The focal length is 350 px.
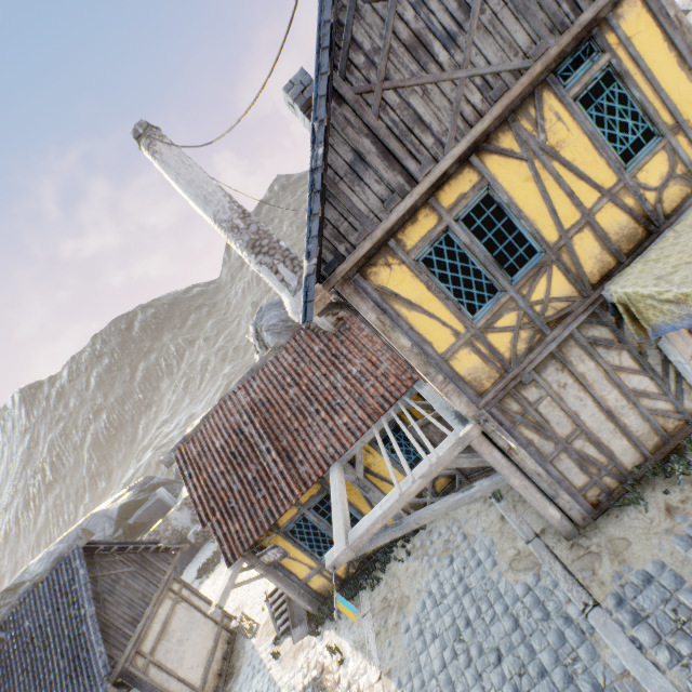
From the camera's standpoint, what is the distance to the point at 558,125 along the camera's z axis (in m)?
4.78

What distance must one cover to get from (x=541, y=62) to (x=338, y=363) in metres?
6.81

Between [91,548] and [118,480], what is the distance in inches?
3084

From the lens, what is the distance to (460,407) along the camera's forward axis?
5367 mm

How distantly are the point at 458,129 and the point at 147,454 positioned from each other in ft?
216

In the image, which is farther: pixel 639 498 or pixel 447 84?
pixel 639 498

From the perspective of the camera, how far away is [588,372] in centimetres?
545

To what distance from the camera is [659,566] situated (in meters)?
4.84

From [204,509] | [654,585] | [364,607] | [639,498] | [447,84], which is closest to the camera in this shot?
[447,84]

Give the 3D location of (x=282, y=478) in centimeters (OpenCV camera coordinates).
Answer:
(-155, 325, 850)

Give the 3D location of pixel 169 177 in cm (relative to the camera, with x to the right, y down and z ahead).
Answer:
(-466, -443, 912)

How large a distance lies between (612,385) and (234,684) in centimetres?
1253

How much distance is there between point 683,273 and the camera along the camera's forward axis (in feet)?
13.3

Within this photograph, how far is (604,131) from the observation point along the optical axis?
4.84 m

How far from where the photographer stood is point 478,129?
4.42 meters

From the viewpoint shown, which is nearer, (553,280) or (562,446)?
(553,280)

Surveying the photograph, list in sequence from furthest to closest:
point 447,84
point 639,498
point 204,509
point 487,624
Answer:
1. point 204,509
2. point 487,624
3. point 639,498
4. point 447,84

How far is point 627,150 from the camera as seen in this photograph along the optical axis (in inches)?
193

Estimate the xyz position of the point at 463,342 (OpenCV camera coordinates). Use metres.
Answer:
(1.75, -0.06, 5.16)

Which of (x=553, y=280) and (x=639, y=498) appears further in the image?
(x=639, y=498)

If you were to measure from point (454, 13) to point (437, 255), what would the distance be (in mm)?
2860

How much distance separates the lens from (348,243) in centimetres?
457

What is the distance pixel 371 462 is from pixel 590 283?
19.9ft
